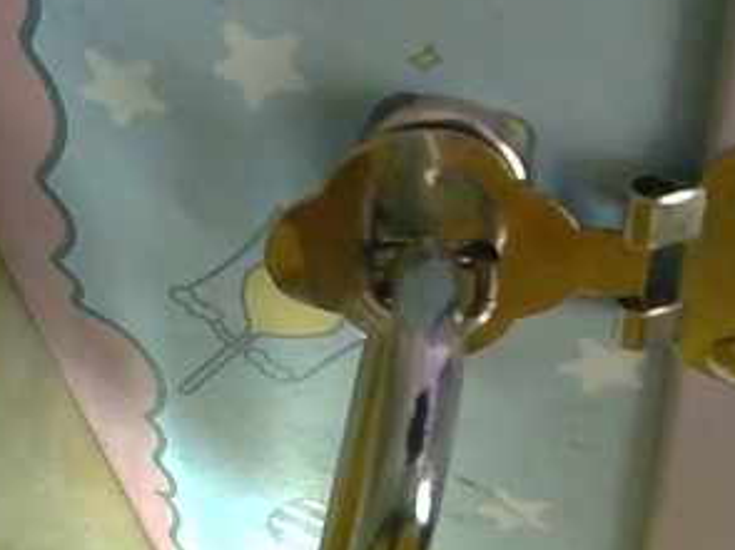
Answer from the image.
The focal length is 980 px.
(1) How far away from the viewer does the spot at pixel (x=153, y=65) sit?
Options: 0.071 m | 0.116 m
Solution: 0.071 m
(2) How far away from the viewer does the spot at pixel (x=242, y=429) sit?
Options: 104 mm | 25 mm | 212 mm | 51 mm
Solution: 104 mm
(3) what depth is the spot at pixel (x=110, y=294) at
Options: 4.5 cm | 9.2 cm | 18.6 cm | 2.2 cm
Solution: 9.2 cm
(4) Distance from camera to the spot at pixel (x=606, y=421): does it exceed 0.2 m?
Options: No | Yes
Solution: No
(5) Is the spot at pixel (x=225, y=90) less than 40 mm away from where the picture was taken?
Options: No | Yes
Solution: No
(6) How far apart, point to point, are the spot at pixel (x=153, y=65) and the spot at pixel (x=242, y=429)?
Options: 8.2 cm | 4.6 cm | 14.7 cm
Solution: 4.6 cm
